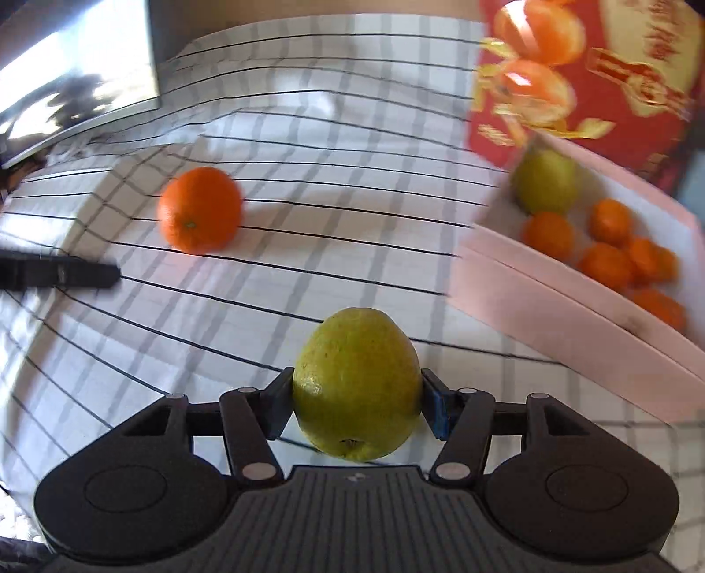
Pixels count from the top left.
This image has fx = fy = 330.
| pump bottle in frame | 0 |
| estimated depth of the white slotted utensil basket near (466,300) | not visible |
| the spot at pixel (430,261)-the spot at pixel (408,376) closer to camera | the spot at pixel (408,376) |
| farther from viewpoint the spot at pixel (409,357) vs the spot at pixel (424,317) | the spot at pixel (424,317) |
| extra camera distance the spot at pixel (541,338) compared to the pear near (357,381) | 7 cm |
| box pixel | (568,322) |
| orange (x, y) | (200,210) |
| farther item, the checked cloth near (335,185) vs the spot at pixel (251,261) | the checked cloth near (335,185) |
